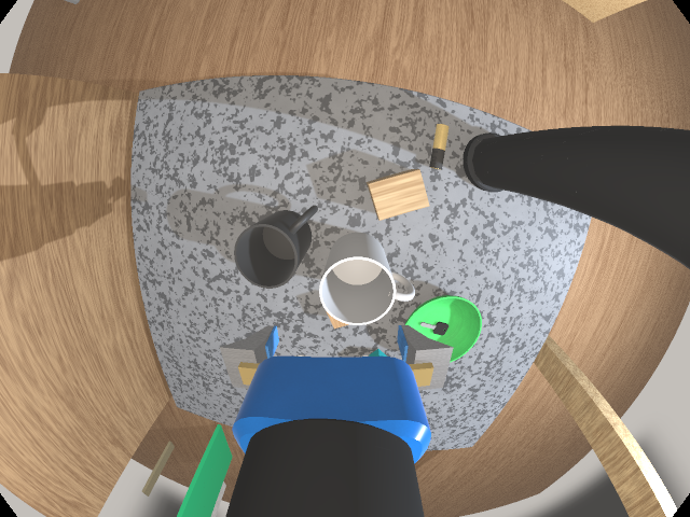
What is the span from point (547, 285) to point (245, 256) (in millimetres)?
532

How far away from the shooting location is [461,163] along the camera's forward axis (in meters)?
0.340

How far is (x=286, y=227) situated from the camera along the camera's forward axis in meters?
0.296

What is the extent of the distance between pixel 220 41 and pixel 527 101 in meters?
1.372

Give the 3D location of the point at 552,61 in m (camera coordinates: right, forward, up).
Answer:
(0.996, 0.697, 0.944)

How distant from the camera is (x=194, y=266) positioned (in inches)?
16.23

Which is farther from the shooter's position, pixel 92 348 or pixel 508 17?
pixel 508 17

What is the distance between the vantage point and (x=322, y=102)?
32.1 cm

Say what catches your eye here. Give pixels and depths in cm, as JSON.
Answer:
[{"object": "key", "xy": [437, 327], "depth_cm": 42.3}, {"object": "block", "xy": [398, 194], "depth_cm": 30.7}, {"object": "battery", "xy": [439, 147], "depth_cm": 31.8}, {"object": "bowl", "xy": [456, 320], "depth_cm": 42.1}, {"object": "mug", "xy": [360, 281], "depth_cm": 40.3}]

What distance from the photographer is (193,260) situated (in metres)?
0.408

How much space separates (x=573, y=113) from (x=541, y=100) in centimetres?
22.3

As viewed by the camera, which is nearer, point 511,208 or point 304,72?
point 511,208

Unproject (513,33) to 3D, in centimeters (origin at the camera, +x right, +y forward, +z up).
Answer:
(76.7, 67.9, 102.2)

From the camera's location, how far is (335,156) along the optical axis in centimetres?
34.7

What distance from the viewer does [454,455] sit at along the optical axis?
63.05 inches

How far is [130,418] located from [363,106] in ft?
2.762

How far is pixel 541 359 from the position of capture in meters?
1.069

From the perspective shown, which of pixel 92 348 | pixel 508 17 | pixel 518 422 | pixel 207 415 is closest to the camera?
pixel 92 348
